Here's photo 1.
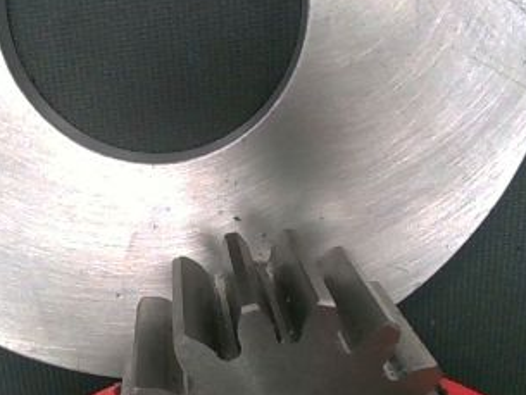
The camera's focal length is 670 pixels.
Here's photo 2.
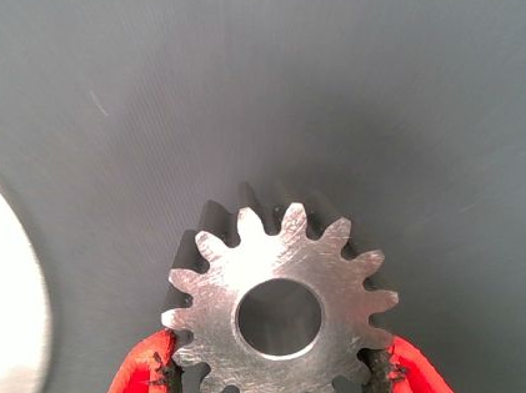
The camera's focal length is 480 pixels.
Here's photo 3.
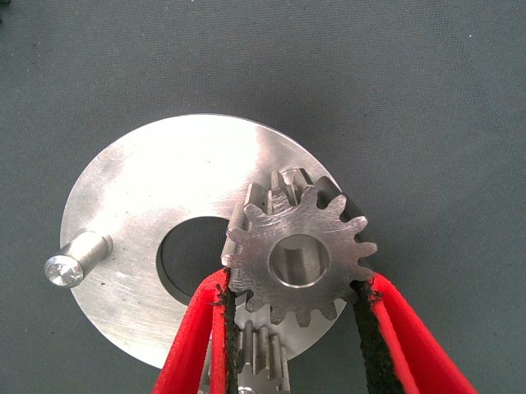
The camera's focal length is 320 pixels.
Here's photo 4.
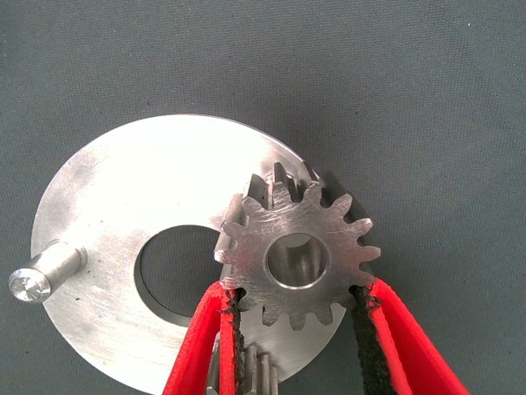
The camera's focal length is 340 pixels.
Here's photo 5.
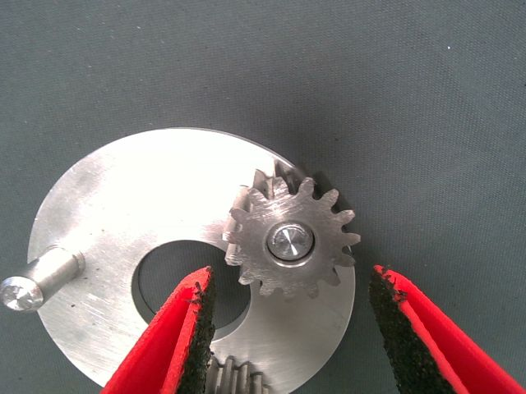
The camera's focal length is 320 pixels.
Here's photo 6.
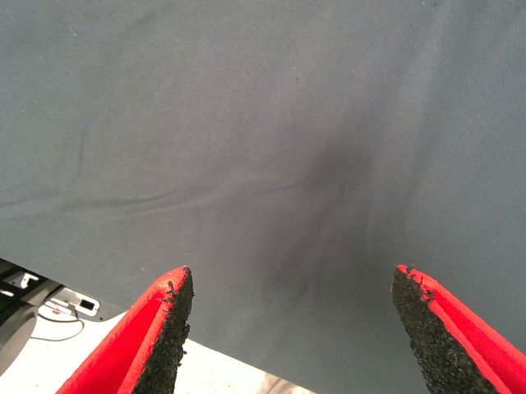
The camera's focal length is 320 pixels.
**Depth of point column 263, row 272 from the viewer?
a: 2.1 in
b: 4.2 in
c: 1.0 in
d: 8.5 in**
d: 8.5 in

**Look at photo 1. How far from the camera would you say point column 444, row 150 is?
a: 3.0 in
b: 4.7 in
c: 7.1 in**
b: 4.7 in

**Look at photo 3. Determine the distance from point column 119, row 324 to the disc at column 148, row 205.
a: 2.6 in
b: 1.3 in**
a: 2.6 in

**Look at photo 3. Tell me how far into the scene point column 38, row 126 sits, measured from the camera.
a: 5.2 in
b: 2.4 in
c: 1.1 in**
a: 5.2 in

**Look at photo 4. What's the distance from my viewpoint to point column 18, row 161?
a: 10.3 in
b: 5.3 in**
b: 5.3 in

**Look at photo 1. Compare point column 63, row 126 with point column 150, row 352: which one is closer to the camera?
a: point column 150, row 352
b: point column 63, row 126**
a: point column 150, row 352

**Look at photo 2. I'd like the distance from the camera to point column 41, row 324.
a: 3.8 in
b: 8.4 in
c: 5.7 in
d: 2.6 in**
c: 5.7 in

